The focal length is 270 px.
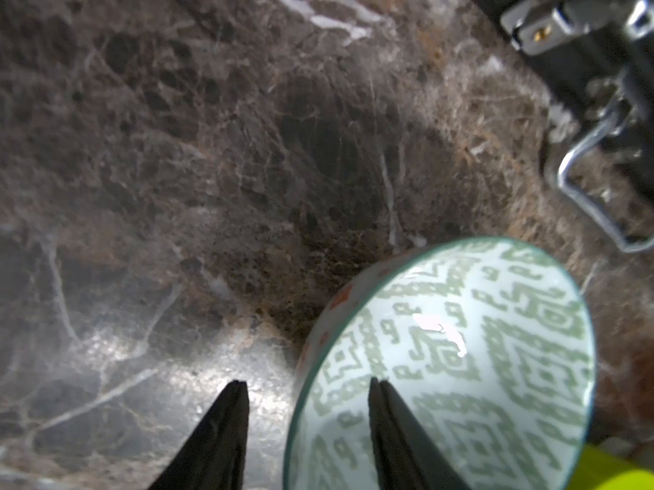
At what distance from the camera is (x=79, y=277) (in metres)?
0.095

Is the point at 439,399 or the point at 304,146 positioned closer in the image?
the point at 304,146

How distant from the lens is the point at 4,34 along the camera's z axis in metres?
0.078

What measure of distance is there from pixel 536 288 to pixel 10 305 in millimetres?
187

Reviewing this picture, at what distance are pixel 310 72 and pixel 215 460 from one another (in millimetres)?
125

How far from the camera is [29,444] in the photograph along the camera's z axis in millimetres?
97

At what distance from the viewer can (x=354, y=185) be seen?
126 millimetres

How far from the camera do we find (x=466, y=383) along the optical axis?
0.448ft

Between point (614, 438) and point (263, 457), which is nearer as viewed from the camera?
point (263, 457)

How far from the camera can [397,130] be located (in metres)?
0.130

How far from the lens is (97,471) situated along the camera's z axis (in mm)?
107

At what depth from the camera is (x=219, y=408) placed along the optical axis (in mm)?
77

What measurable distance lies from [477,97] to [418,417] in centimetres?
15.1

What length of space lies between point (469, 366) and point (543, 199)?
0.103m

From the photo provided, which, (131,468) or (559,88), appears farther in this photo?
(559,88)

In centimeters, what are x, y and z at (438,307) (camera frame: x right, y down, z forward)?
(5.1, 2.7, 13.3)

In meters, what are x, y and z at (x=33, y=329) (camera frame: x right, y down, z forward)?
(-0.105, 0.029, 0.092)
